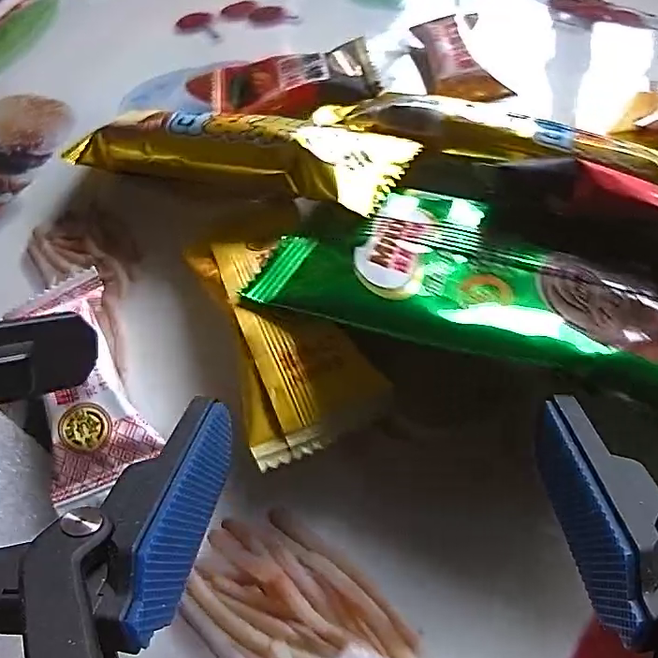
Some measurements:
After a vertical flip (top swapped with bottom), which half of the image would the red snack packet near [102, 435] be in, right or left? left
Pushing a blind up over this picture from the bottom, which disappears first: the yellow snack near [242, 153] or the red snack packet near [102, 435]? the red snack packet
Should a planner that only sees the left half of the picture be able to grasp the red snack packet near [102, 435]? yes
